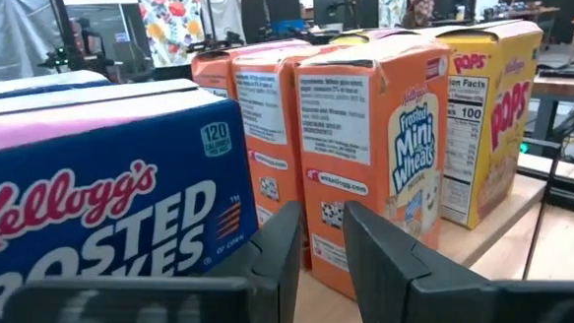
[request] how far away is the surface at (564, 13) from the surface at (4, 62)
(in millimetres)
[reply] 6716
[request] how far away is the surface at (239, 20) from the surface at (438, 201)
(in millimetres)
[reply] 4551
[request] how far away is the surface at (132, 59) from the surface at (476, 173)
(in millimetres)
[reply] 4644
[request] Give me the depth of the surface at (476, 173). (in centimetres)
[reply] 19.9
